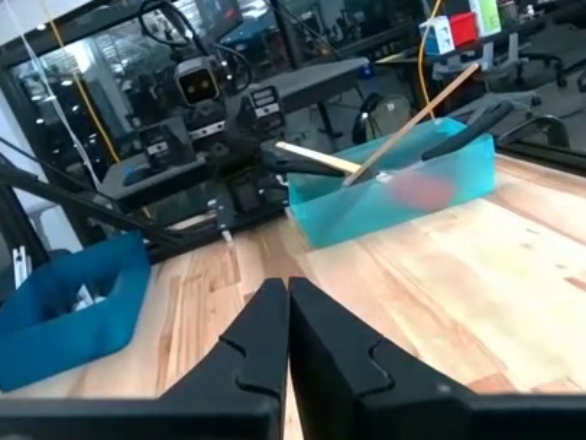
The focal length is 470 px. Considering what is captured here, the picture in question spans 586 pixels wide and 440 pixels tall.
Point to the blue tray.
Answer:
[58,309]

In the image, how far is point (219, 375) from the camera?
62 millimetres

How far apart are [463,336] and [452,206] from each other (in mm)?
250

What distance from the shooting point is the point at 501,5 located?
230.1 cm

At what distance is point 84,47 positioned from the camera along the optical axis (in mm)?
3548

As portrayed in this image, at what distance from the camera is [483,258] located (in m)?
0.470

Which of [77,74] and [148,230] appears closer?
[148,230]

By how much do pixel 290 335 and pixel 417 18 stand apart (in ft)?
13.204

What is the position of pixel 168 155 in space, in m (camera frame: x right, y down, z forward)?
(-0.160, -0.082, 0.586)

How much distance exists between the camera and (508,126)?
0.717 m

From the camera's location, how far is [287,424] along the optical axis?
0.345 meters

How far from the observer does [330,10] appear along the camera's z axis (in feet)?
11.973

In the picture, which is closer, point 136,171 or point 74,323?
point 74,323

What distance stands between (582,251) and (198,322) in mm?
384

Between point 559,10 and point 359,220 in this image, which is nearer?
point 359,220

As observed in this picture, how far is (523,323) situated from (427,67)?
2.229 metres

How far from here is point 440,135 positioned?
0.740 metres

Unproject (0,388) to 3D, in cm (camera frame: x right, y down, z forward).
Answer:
(-34.3, 19.8, 52.0)
